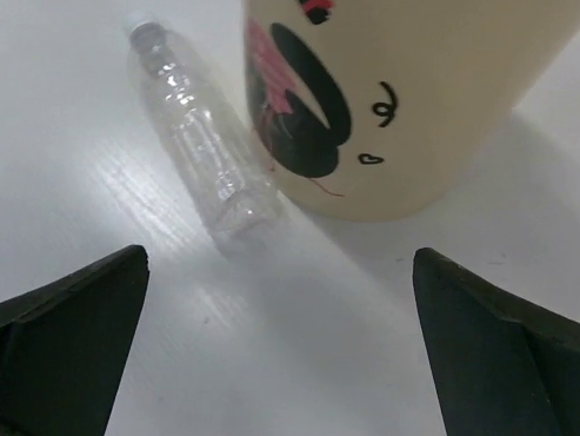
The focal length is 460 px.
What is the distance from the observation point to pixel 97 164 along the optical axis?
0.392 m

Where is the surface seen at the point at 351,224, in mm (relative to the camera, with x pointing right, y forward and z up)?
(51, 385, -5)

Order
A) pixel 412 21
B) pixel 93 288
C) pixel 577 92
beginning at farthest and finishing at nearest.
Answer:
pixel 577 92, pixel 412 21, pixel 93 288

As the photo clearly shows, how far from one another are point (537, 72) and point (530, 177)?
203 millimetres

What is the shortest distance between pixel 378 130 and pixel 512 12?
0.097 metres

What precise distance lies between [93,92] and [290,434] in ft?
1.086

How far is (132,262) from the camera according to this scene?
0.137 metres

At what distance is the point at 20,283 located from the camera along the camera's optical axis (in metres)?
0.356

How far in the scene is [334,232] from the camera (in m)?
0.382

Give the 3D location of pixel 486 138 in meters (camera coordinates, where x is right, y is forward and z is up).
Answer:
(0.130, 0.300, 0.053)

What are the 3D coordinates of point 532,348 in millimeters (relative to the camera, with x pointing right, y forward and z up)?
(39, 74, -21)

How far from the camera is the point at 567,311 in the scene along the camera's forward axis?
1.213ft

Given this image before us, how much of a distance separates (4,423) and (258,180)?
1.057 feet

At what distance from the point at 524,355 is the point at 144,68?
16.65 inches

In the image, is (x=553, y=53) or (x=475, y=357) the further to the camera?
(x=553, y=53)

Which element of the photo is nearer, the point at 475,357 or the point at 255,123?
the point at 475,357

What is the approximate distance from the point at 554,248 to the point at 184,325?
31.1 centimetres

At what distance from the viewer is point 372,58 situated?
205 millimetres

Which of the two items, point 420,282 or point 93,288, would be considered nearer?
point 93,288

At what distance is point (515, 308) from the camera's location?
94 mm

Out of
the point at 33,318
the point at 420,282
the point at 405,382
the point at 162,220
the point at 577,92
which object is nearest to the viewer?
the point at 33,318

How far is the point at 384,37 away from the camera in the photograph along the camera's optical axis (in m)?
0.191

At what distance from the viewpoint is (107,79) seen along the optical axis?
420mm
